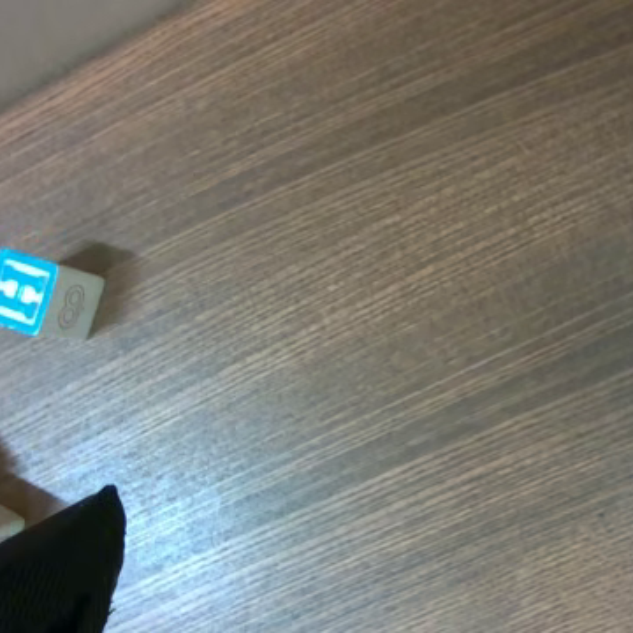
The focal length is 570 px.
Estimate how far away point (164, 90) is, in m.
0.26
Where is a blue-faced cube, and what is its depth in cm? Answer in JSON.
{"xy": [43, 296], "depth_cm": 22.8}
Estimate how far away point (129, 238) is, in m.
0.26
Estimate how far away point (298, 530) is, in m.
0.23
